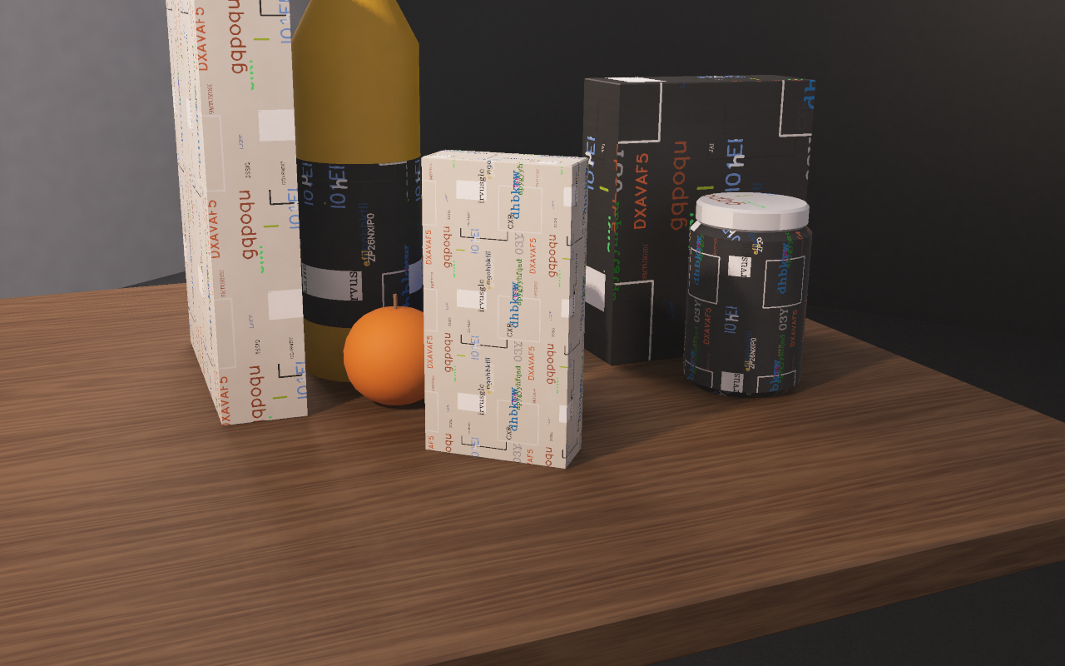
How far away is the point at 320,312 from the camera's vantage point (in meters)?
0.821

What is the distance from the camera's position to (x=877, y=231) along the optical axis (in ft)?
13.835

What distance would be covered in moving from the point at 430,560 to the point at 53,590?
0.572 feet

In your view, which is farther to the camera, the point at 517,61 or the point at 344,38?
the point at 517,61

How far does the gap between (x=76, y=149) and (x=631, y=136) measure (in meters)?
3.870

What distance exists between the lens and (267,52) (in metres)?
0.690

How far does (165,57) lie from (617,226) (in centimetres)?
411.5

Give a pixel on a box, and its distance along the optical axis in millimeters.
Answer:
[661,182], 847 millimeters

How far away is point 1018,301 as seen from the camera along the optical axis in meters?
4.032

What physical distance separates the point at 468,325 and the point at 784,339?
24.0cm

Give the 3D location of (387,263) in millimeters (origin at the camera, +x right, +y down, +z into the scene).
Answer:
(-101, -48, 811)

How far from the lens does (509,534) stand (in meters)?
0.600

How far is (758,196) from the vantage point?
0.824 m

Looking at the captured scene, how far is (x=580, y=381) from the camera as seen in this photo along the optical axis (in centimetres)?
69.4

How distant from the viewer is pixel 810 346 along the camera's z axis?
926mm

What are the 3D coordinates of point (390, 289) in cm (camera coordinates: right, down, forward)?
(-10.0, -3.1, 81.7)

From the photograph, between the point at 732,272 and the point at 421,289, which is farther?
the point at 421,289

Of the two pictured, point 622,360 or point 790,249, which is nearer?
point 790,249
